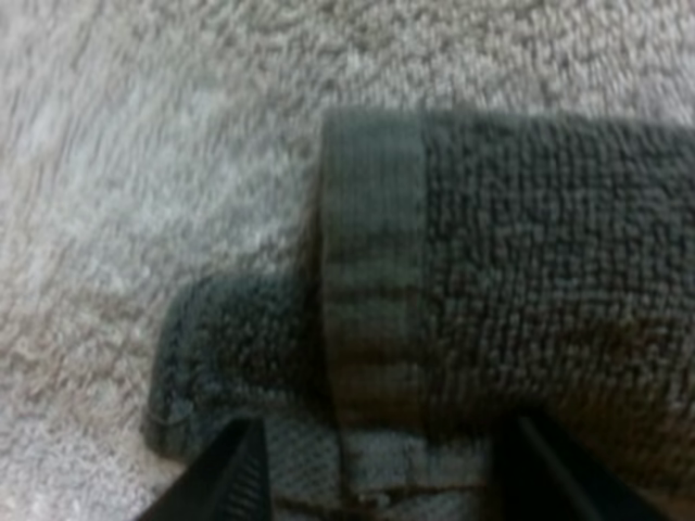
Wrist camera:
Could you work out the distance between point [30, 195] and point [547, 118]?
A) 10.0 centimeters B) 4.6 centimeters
A) 10.0 centimeters
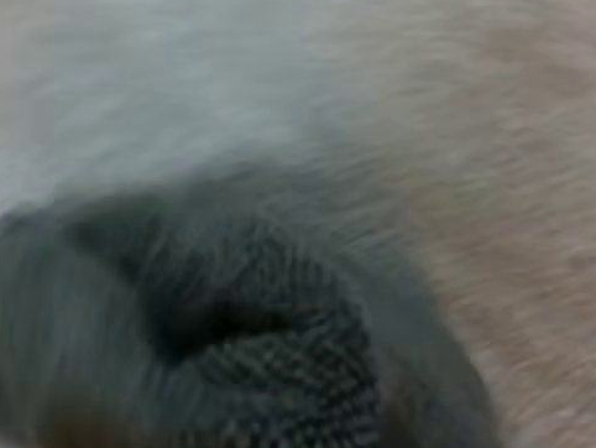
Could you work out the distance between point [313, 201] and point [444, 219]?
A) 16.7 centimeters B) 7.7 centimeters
B) 7.7 centimeters
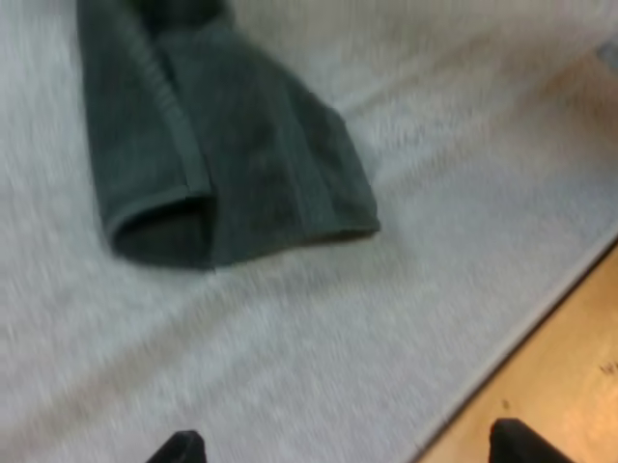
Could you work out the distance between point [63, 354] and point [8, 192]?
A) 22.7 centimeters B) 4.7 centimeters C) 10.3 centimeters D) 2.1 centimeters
C) 10.3 centimeters
